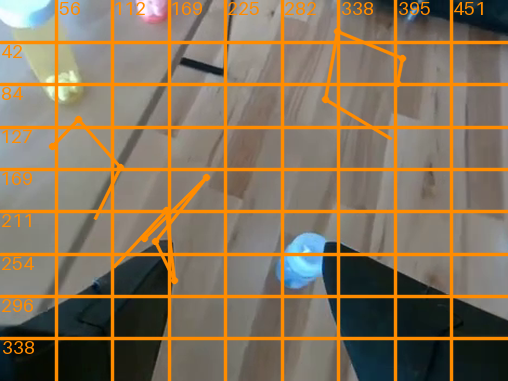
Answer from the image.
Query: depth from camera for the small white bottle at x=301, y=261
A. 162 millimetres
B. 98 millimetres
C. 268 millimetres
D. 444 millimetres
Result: C
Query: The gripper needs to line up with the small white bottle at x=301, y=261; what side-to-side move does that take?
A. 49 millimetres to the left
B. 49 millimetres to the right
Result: B
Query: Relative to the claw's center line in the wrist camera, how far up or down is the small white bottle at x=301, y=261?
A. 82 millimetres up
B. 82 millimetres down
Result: B
